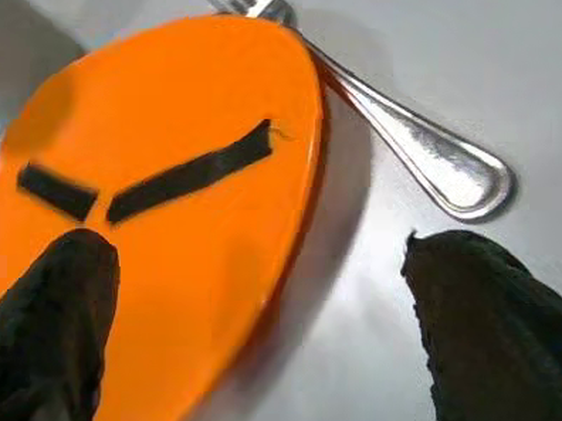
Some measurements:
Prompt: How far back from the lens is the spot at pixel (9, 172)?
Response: 295 mm.

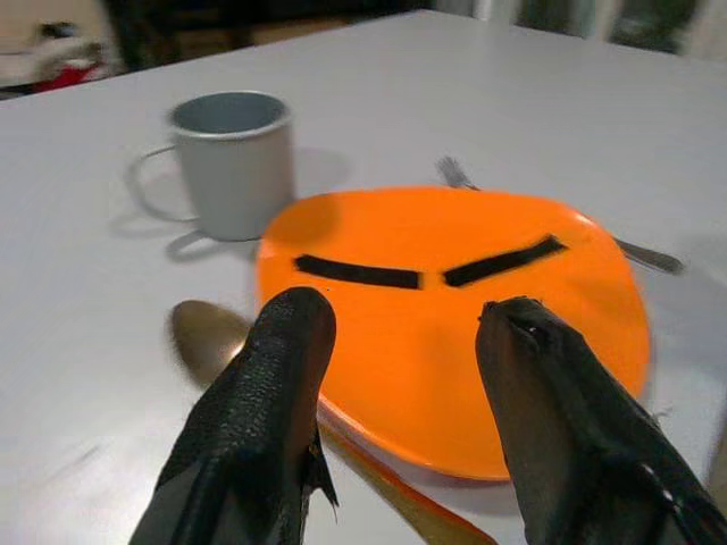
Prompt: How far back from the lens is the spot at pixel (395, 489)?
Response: 188 mm.

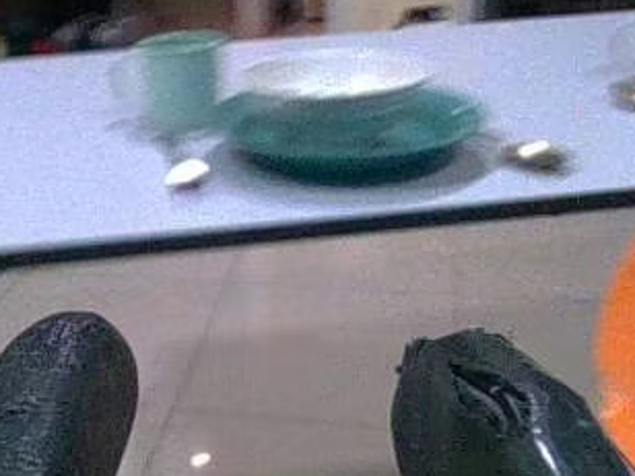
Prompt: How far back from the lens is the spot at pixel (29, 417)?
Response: 70 mm.

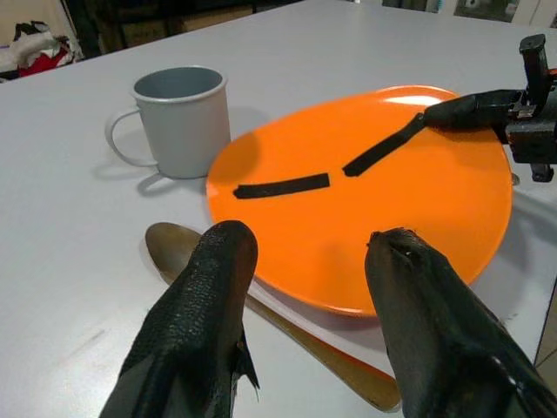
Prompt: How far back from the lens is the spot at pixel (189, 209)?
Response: 297 mm.

